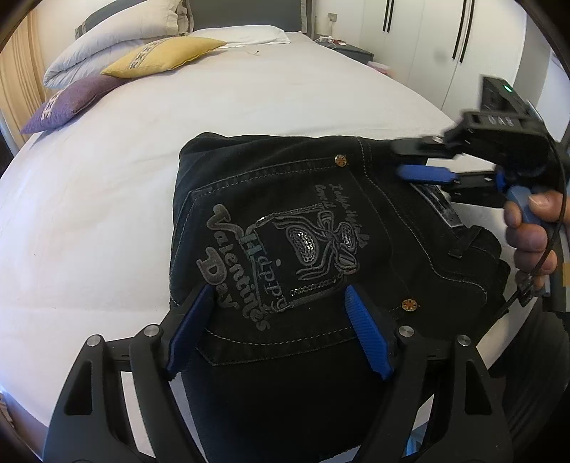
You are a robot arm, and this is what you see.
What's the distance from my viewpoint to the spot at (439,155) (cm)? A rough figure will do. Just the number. 17
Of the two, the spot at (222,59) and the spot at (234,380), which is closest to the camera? spot at (234,380)
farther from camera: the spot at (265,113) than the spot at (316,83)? no
